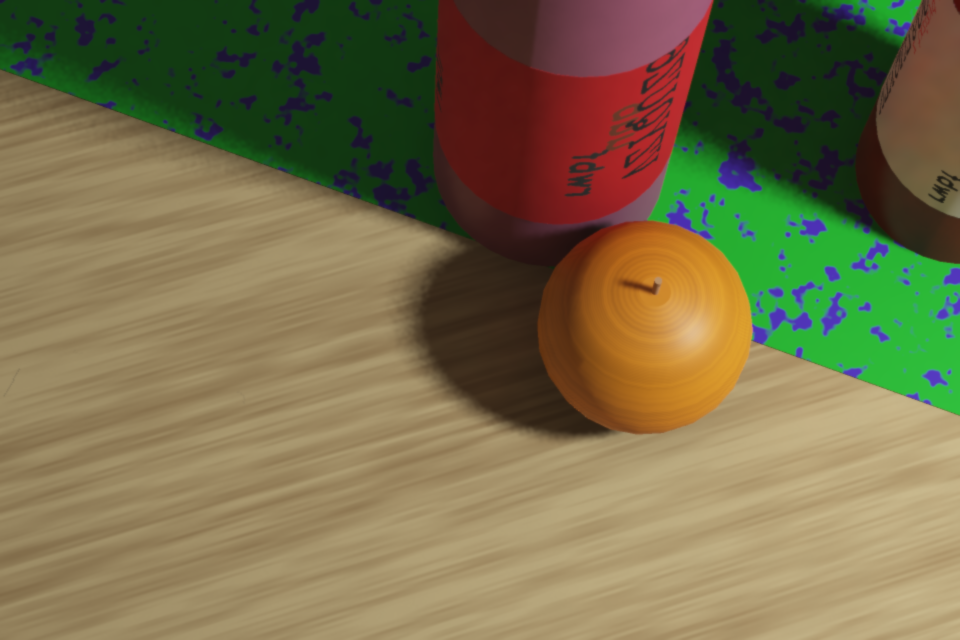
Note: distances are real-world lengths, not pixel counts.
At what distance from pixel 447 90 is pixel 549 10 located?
0.109 metres

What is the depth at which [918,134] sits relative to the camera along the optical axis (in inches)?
30.23

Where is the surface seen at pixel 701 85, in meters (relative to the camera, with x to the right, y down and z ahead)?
(0.085, -0.090, 0.856)

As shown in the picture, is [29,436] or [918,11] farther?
[29,436]

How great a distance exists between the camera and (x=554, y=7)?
0.644m

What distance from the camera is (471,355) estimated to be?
0.814 m

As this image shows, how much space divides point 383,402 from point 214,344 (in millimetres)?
66

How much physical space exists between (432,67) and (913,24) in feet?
0.634

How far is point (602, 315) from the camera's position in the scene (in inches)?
29.56

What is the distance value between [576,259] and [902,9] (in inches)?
7.70

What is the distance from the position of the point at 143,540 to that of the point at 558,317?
0.549ft

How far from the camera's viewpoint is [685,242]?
764 mm

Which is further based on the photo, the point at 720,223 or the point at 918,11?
the point at 720,223

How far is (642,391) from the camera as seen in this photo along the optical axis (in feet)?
2.468

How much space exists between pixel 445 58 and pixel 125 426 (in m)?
0.183

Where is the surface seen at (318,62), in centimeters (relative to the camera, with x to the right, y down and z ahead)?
(-6.2, -9.9, 85.3)

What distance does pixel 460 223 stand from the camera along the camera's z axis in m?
0.829

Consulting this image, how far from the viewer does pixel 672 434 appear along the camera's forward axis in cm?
80.6

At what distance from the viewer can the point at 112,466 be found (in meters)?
0.795

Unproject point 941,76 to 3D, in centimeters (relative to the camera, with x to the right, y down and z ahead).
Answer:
(15.2, -8.0, 73.1)
